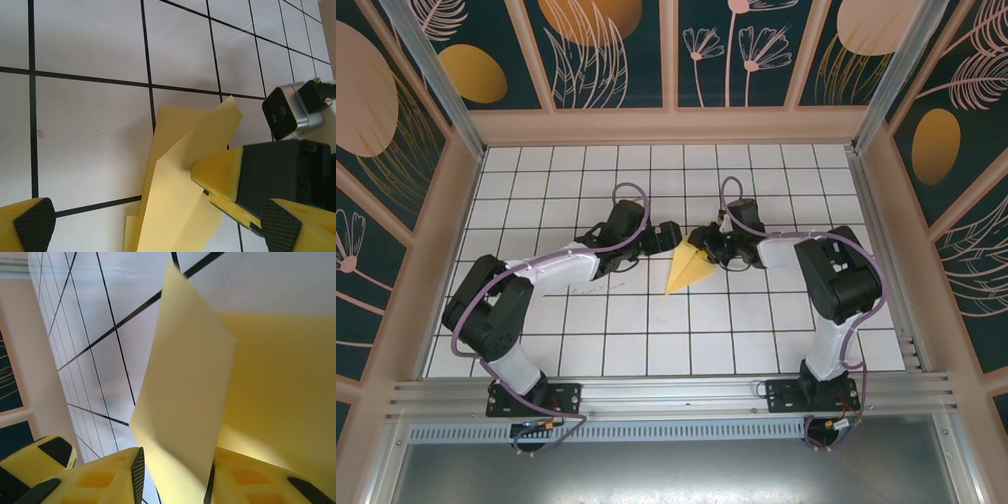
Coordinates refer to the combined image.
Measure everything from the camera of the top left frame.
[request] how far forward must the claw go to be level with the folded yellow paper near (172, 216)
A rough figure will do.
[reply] I'd say 0.06 m.
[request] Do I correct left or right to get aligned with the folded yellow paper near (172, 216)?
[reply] Looks like right.
